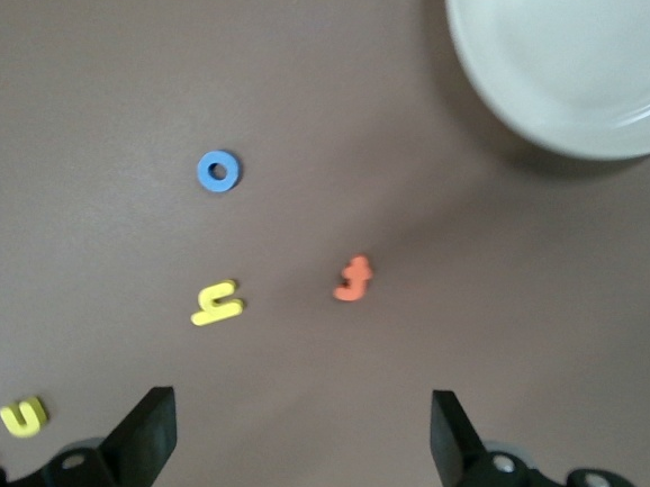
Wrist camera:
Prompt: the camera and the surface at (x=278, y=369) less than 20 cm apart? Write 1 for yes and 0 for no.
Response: 0

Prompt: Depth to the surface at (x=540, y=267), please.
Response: 28.5 cm

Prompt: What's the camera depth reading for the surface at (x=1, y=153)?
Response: 27.4 cm

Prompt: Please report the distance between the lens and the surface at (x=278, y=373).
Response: 30.5 cm

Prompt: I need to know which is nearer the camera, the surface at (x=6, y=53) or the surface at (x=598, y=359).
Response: the surface at (x=6, y=53)

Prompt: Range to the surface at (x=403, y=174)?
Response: 27.3 cm

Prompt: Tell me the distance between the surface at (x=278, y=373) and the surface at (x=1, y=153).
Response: 22.6 cm

